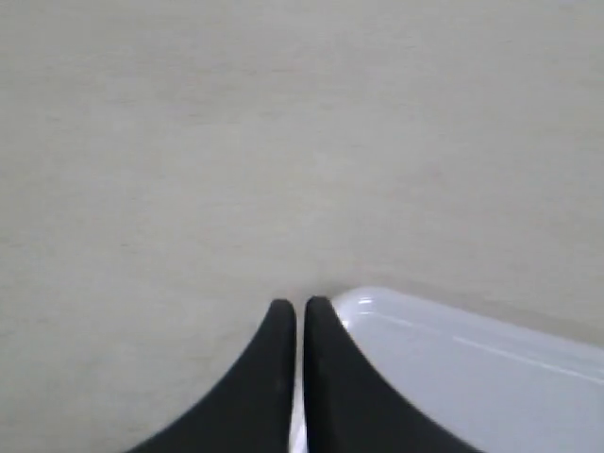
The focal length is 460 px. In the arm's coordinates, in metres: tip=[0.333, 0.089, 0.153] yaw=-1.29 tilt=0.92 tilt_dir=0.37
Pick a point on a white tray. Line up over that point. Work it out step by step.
White tray: at (512, 389)
Where the gripper would land: (325, 419)
Gap right in the picture ~ 0.104 m
Gap up in the picture ~ 0.015 m
Picture right, in the arm's axes = (cos(yaw), sin(yaw)) = (cos(-1.29), sin(-1.29)) = (0.277, -0.961)
Picture up, in the arm's axes = (-sin(yaw), cos(yaw)) = (0.961, 0.277)
Move = gap right * picture right + gap up * picture up = 0.104 * (0.277, -0.961) + 0.015 * (0.961, 0.277) = (0.043, -0.096) m
Target = tip + move = (0.333, 0.089) + (0.043, -0.096) = (0.376, -0.007) m
Distance to move = sqrt(0.043**2 + (-0.096)**2) = 0.105 m
Lined up before the move (within 0.02 m)? 0.105 >= 0.02, so no
